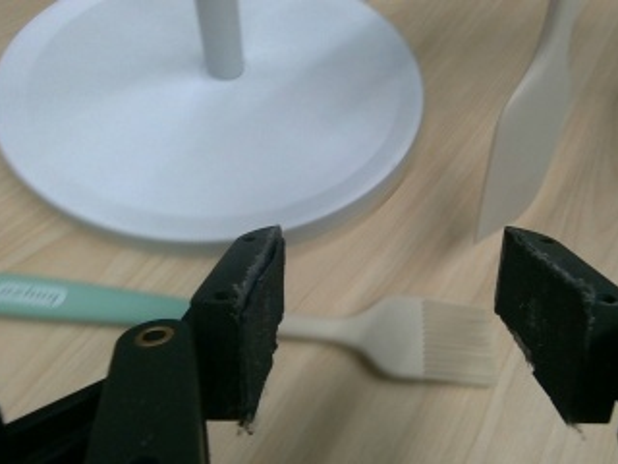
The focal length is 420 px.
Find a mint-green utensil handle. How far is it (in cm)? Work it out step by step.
Location: (12, 294)
Edges: (64, 319), (68, 281)
Apparent span = √((68 − 64)² + (319 − 281)²) = 38 px
Real span ≈ 1.4 cm
Distance from the camera = focal length × real span ÷ apparent span = 420 × 1.4 ÷ 38 = 15.5 cm
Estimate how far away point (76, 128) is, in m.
0.188
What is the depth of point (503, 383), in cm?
16.0
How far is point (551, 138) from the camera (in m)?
0.182
